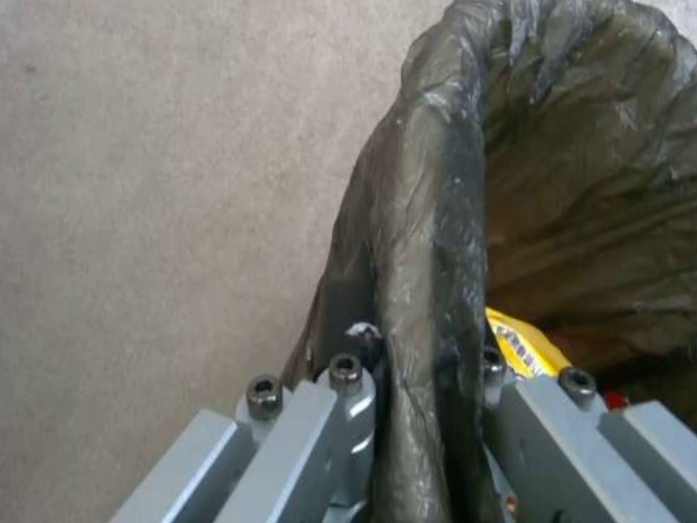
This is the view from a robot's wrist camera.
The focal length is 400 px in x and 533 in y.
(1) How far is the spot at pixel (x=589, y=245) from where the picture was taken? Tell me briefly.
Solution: It's about 22 centimetres away.
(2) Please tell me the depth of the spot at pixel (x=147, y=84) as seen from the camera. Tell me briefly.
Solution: 49 centimetres, roughly.
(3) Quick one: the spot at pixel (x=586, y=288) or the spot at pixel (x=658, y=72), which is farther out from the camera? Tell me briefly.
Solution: The farther one is the spot at pixel (x=586, y=288).
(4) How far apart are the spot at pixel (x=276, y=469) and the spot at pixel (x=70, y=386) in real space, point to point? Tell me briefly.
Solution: Close to 39 centimetres.
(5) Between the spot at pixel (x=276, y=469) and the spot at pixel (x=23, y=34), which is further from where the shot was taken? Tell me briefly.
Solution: The spot at pixel (x=23, y=34), I'd say.
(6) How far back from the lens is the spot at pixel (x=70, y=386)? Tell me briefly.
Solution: I'd estimate 37 centimetres.
